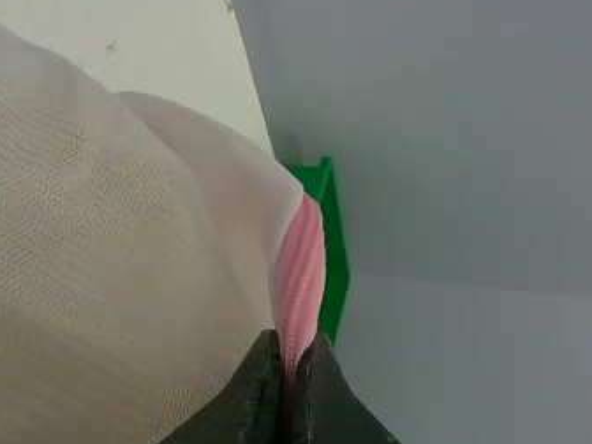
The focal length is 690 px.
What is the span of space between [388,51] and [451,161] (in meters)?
0.163

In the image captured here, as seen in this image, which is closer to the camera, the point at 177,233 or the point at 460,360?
the point at 177,233

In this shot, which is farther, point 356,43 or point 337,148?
point 337,148

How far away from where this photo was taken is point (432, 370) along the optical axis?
2.965 ft

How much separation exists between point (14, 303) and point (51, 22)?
0.715 ft

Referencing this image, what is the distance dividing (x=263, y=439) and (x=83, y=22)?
372 millimetres

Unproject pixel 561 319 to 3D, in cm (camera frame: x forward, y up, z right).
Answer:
(91.3, -13.4, 36.3)

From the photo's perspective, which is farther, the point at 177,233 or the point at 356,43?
the point at 356,43

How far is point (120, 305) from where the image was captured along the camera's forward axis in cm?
23.0

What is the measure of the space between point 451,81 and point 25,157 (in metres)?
0.511

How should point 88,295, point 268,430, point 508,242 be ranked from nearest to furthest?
1. point 268,430
2. point 88,295
3. point 508,242

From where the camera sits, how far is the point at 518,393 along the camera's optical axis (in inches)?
33.96

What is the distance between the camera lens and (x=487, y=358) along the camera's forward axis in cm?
89.9

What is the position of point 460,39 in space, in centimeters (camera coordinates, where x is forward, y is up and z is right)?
(63.4, 17.0, 15.4)

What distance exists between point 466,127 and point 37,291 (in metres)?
0.576

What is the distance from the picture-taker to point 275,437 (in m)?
0.095

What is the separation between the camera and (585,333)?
894 mm

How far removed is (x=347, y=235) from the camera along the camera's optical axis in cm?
92.8

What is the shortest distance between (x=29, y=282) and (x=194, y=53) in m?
0.370

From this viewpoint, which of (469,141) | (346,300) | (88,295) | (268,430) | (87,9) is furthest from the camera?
(346,300)

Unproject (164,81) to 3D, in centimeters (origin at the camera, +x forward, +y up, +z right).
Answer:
(51.7, 10.3, -9.6)

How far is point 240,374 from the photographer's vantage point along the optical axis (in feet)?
0.393

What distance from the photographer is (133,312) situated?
22.9cm
